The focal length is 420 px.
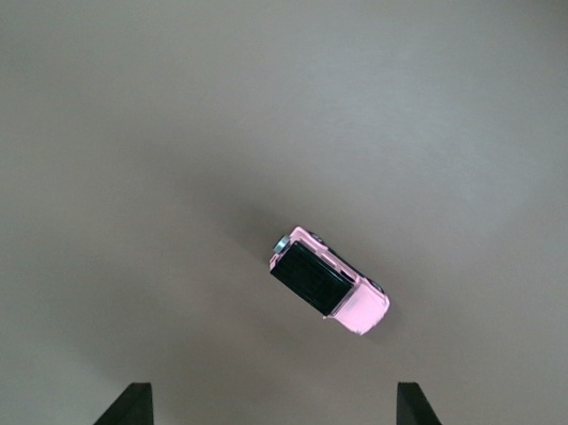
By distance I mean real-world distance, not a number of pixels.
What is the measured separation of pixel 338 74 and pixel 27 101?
0.325 metres

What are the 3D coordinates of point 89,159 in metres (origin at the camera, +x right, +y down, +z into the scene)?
(-0.205, -0.055, 0.448)

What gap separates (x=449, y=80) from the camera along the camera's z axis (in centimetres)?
38.8

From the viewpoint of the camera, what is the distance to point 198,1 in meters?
0.412

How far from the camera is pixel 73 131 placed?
0.447 m

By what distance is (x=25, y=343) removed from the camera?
1.603 feet

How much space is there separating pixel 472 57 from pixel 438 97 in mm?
46

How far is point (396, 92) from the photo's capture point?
396 mm

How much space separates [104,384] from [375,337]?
320 mm

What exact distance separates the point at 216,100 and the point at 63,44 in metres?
0.167

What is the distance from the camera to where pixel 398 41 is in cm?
39.0

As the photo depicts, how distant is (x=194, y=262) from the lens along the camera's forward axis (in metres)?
0.448

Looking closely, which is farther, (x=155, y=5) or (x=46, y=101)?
(x=46, y=101)

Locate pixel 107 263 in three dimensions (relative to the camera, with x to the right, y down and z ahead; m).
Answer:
(-0.194, 0.056, 0.461)

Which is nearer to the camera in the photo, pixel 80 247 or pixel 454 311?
pixel 454 311

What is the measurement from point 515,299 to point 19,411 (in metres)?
0.586

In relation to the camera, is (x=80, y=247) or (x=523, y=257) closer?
(x=523, y=257)

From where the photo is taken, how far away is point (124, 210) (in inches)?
17.75

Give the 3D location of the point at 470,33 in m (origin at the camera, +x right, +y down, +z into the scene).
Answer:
(0.171, -0.165, 0.380)

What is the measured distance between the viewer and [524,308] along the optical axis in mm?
405

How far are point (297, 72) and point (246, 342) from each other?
0.944 feet
